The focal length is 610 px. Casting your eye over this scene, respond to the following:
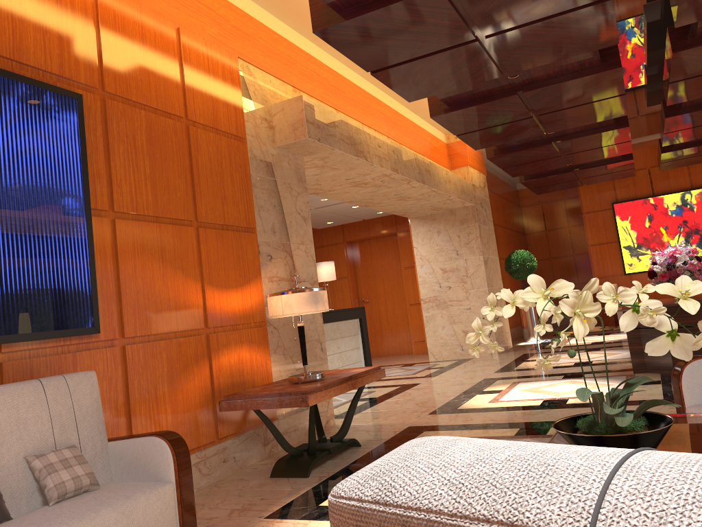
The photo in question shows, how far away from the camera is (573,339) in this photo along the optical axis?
39.5 ft

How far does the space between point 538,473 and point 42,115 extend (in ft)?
12.1

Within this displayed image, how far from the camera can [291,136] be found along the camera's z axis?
5800 mm

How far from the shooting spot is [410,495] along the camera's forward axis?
373 mm

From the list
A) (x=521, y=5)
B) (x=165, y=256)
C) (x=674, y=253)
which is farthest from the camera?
(x=674, y=253)

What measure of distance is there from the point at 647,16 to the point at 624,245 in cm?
803

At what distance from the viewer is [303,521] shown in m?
3.25

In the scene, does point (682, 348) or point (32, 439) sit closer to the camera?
point (682, 348)

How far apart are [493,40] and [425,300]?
684 cm

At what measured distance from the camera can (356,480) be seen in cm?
41

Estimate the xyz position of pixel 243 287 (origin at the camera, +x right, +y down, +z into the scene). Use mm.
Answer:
(-874, 396, 4947)

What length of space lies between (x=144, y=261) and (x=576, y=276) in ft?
49.1

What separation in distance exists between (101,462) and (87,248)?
121cm

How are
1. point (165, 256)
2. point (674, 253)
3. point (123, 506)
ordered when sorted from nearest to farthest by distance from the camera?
point (123, 506) < point (165, 256) < point (674, 253)

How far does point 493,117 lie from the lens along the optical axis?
7.72m

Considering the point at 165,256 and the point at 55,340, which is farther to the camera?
the point at 165,256

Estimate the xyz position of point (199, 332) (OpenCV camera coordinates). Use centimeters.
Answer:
(-110, 68, 441)

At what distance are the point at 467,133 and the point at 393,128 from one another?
1152 mm

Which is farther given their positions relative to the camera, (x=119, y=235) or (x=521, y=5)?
(x=521, y=5)

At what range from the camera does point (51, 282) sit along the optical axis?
3303 millimetres

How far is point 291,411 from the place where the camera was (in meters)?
5.34

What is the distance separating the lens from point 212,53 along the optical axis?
5107mm

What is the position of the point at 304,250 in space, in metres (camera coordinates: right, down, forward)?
(-0.47, 0.11, 6.02)
